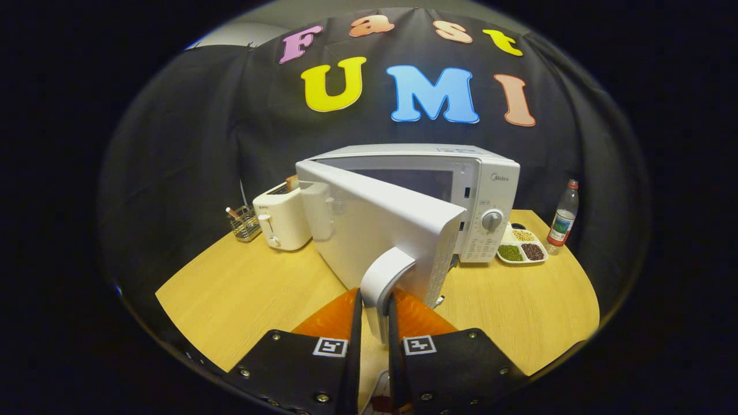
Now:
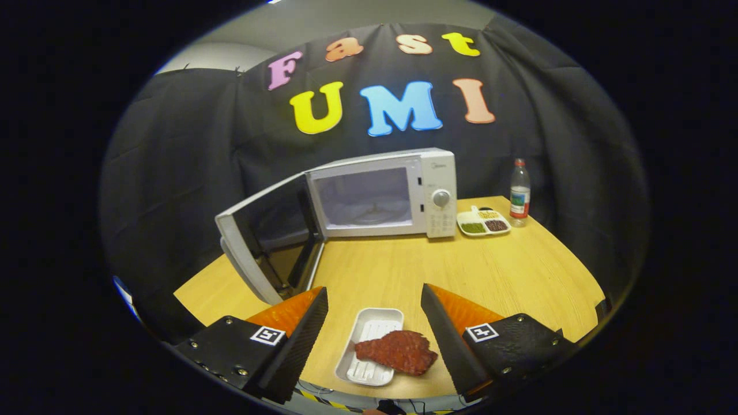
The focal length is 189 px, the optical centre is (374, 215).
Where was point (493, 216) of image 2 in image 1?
[529, 238]
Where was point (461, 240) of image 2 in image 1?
[496, 267]
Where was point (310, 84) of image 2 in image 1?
[327, 58]
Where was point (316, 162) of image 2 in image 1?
[326, 145]
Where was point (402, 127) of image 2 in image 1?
[433, 115]
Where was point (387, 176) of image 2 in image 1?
[424, 178]
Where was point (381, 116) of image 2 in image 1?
[410, 99]
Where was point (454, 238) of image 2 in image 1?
[488, 265]
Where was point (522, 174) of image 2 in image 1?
[573, 197]
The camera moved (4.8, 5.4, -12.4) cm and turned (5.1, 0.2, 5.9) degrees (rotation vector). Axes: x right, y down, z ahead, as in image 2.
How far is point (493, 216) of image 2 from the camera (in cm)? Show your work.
Match in image 1: (529, 238)
Lens distortion: too large to triangulate
Depth by eye ≈ 48.9 cm
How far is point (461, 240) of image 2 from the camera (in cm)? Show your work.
Match in image 1: (496, 267)
Lens distortion: too large to triangulate
Depth by eye ≈ 42.0 cm
